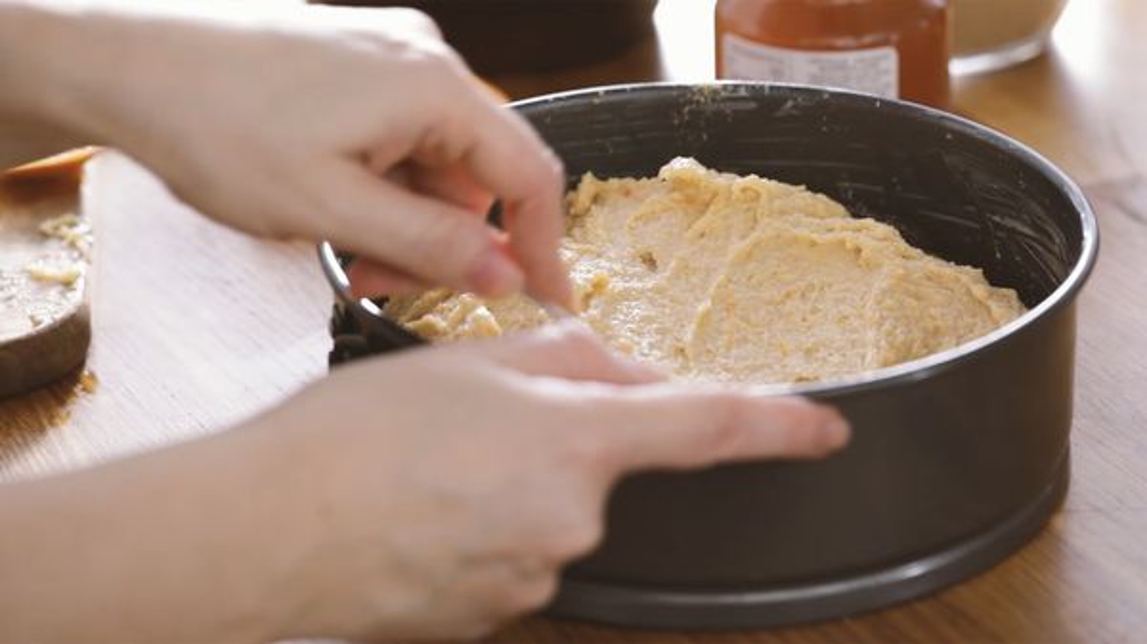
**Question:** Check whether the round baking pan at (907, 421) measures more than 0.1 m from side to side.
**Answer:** Yes

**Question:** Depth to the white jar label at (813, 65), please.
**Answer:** It's about 1.071 m away.

